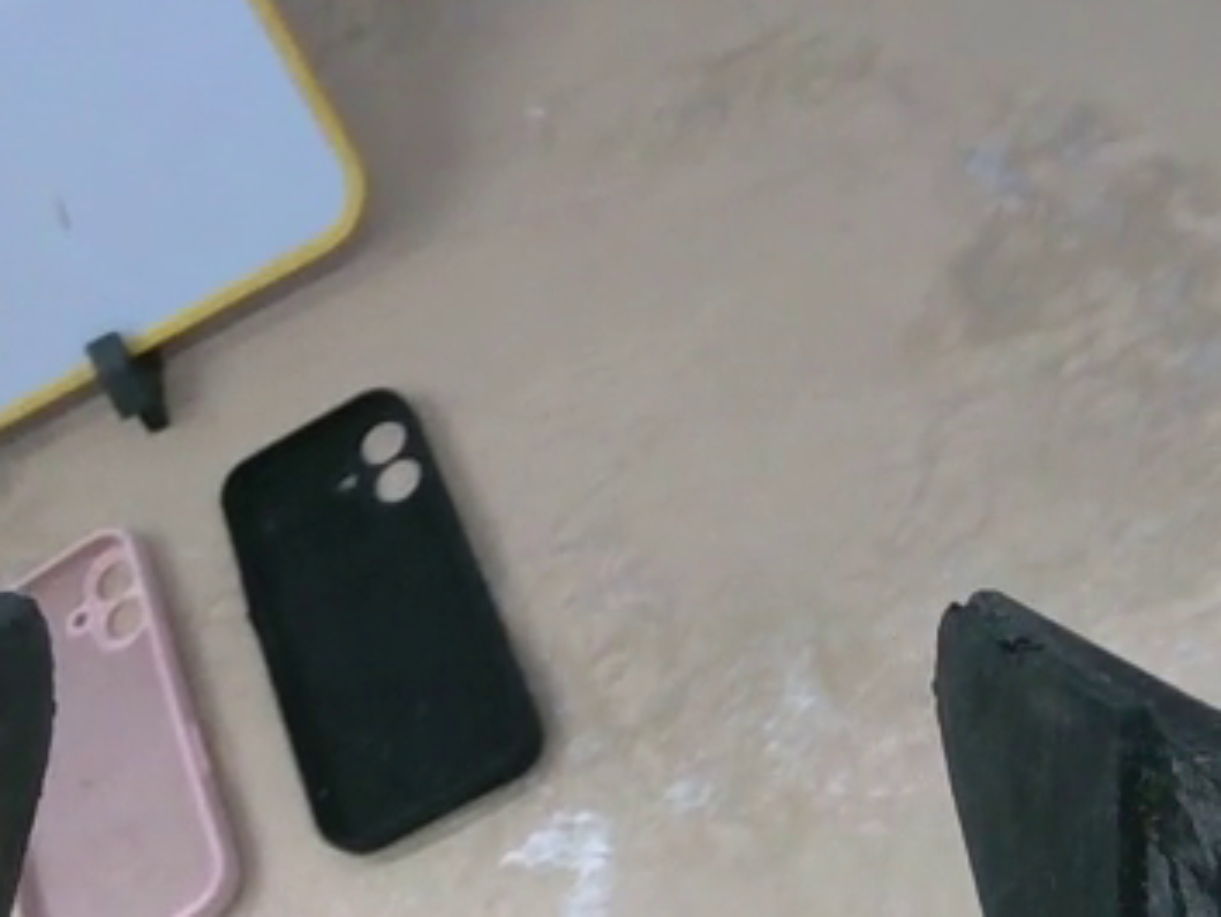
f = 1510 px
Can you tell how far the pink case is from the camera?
Depth: 18.7 inches.
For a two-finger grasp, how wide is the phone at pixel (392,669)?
3.0 inches
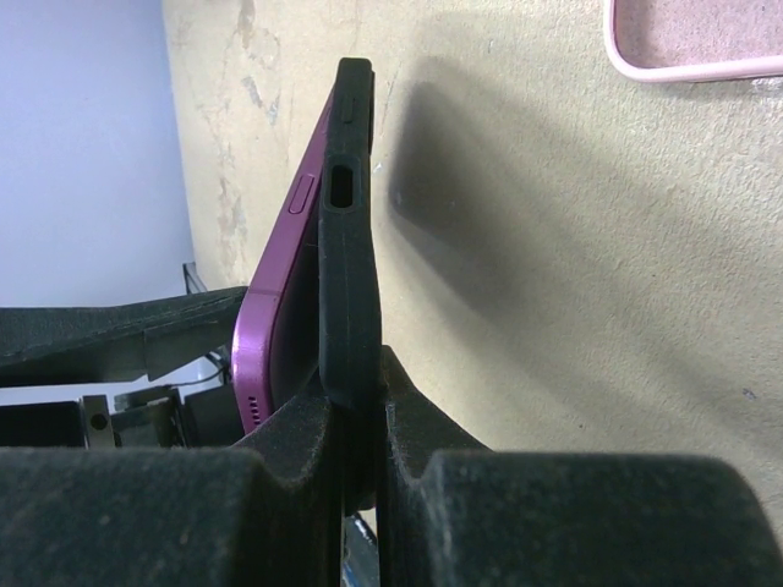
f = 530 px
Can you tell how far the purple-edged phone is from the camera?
Depth: 5.3 inches.
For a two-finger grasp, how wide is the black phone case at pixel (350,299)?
0.5 inches
